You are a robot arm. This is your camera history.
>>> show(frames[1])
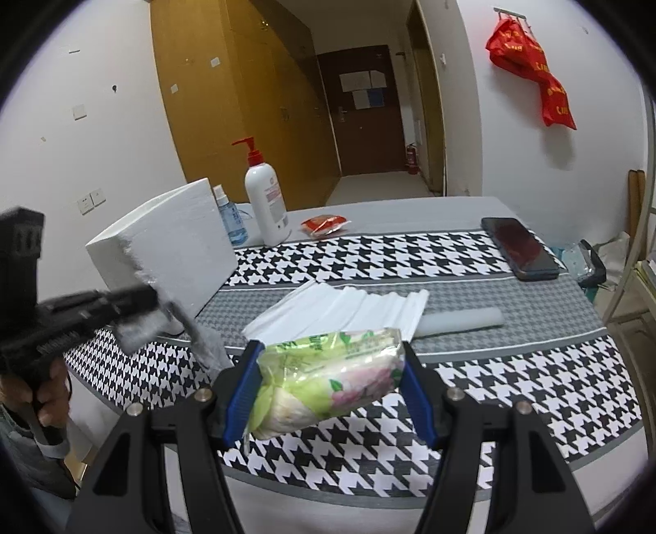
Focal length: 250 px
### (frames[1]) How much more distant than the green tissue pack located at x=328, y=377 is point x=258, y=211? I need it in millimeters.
about 304 mm

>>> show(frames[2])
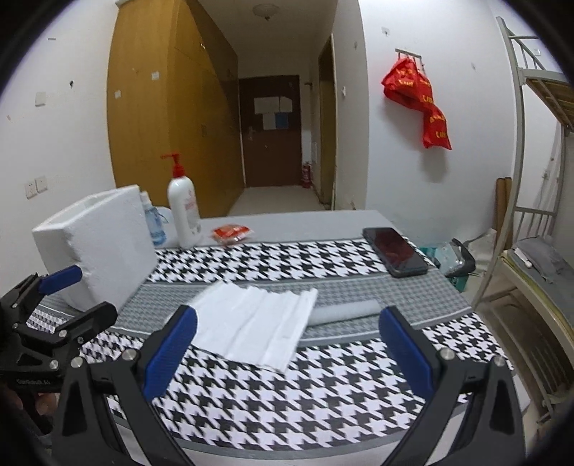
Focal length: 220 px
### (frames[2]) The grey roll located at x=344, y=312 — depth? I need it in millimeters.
about 255 mm

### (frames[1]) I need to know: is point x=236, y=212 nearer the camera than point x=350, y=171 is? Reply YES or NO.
YES

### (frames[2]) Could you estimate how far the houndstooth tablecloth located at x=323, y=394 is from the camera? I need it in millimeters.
about 170 mm

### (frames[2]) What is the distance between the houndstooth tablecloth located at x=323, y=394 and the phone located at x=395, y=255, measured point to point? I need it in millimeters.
about 274 mm

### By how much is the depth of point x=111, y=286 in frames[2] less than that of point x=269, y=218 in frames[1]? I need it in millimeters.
169 mm

